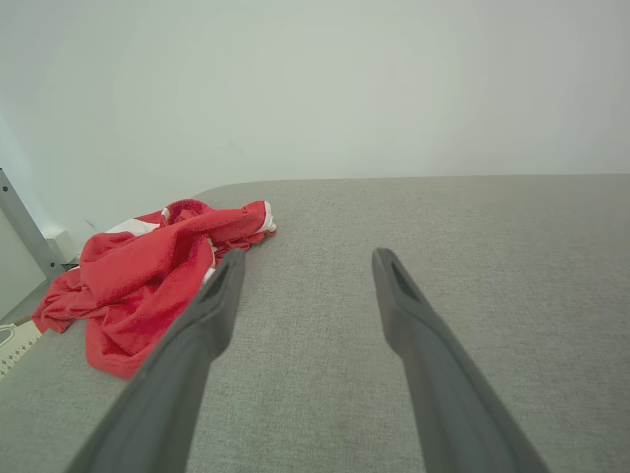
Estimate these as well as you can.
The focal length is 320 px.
> The grey metal post near (15, 217) and the surface at (186, 267): distance, in m? Digits only.
0.737
> Check whether the distance from the camera to the grey metal post near (15, 217) is below 2m.
Yes.
> How far does the surface at (397, 433) sit from the garment near (146, 282), in m? Digits only.
0.223
> The surface at (138, 416) further away than the garment near (146, 282)?
No.
> Can you tell how far the surface at (186, 267) is from the camera, in m? Digits only.
0.269
> Camera-to-surface at (272, 340) range, in m? Digits only.
0.239
